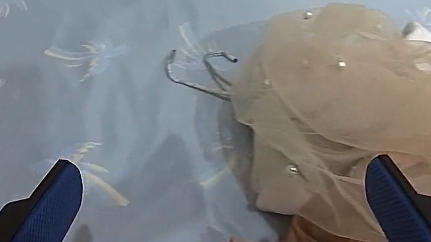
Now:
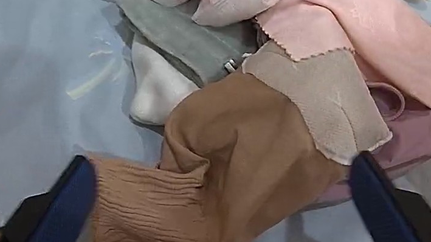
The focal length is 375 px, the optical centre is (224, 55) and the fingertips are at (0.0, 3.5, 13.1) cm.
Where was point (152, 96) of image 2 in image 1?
[278, 190]
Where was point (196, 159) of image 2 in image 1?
out of view
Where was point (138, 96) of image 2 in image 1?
[265, 190]
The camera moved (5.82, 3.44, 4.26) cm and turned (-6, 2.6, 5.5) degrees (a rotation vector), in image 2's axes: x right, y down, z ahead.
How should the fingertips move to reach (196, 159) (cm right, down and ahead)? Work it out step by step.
Match in image 1: out of view, so can't triangulate
Depth by eye ≈ 13.8 cm
Right of the camera = (x - centre x) * depth / focal length = (196 - 224) * 13.8 / 375 = -1.0 cm
Down from the camera = (y - centre y) * depth / focal length = (159 - 55) * 13.8 / 375 = 3.8 cm
Offset = (right, down, depth) - fingertips = (-1.0, 3.8, 13.8) - (0.0, 3.5, 13.1) = (-1.0, 0.3, 0.7) cm
Between the fingers? maybe
